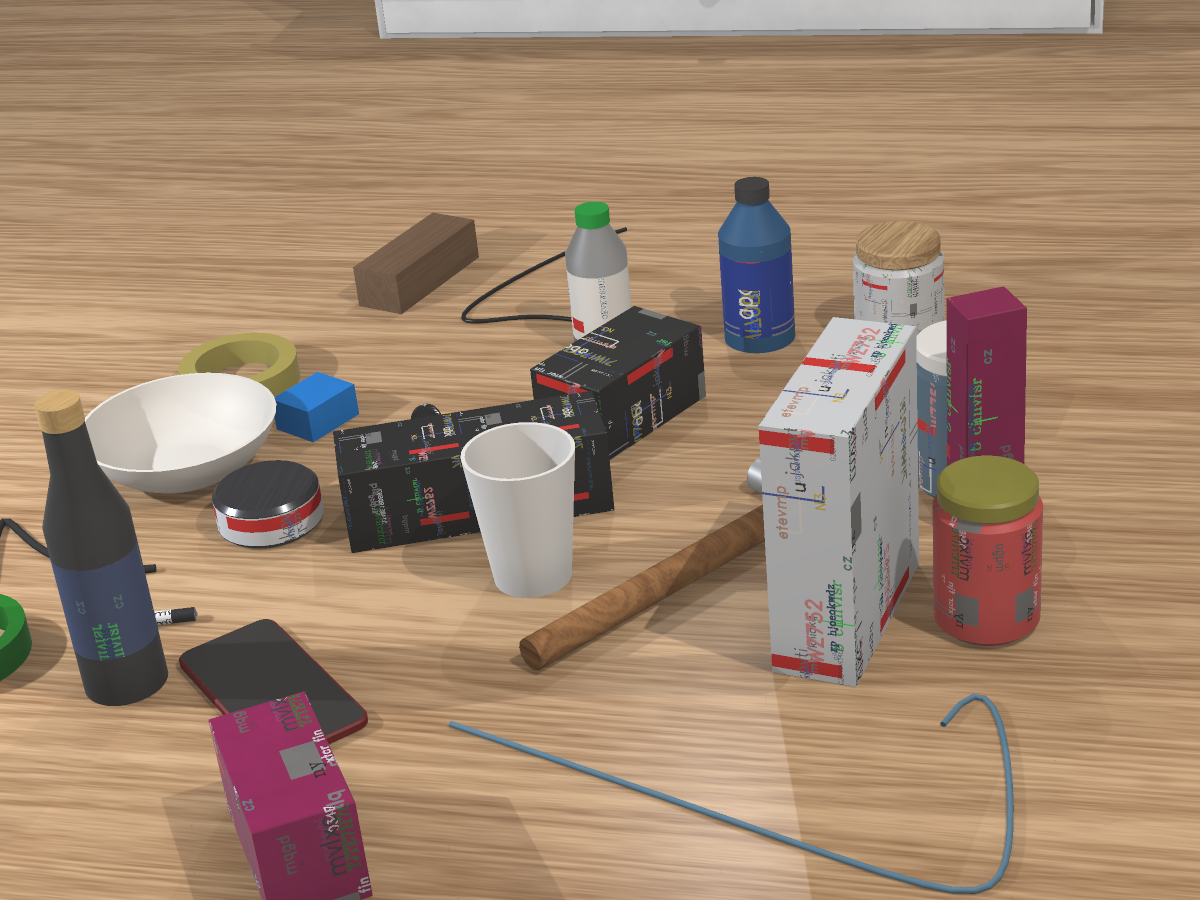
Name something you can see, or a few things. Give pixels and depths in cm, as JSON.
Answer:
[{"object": "jar", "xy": [987, 550], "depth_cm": 140.7}, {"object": "cup", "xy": [524, 506], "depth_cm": 150.3}]

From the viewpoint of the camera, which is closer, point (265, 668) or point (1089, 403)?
point (265, 668)

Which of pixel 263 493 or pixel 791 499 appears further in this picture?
pixel 263 493

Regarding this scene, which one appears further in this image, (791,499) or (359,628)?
(359,628)

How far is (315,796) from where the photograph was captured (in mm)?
1257

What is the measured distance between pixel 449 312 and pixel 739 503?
0.455m

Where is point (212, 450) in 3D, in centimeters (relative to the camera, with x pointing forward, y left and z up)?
(178.2, 32.9, 0.0)

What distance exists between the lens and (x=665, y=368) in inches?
68.51

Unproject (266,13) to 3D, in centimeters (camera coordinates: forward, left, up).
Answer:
(281.7, 44.8, 58.6)

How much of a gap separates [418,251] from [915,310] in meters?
0.497

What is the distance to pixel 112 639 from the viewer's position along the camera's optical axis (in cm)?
145.4

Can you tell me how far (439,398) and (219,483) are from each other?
0.795ft

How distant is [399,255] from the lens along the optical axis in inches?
78.90

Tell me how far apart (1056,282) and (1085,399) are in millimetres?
220

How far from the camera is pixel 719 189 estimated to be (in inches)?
85.67

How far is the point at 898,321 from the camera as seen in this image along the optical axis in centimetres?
180.1

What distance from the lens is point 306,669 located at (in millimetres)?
1486

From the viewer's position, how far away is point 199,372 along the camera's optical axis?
6.211 feet
